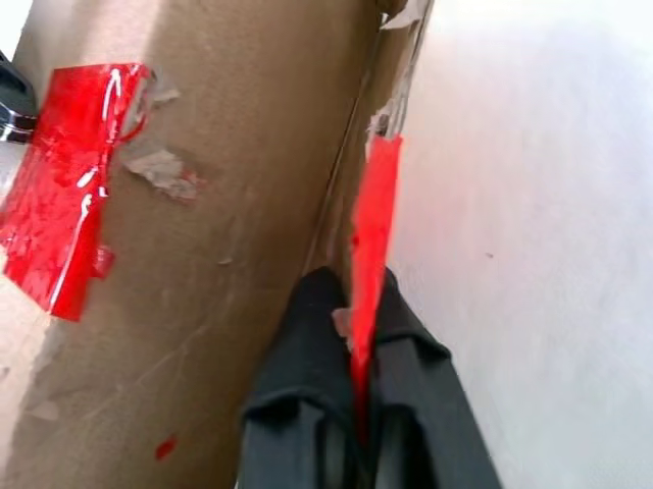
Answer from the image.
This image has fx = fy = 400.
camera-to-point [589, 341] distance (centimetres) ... 10.9
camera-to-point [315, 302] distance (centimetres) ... 7.6
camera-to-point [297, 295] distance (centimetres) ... 8.2
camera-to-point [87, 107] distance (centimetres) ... 7.7
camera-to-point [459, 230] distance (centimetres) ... 13.2
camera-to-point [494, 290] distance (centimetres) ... 12.3
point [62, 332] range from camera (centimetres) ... 6.3
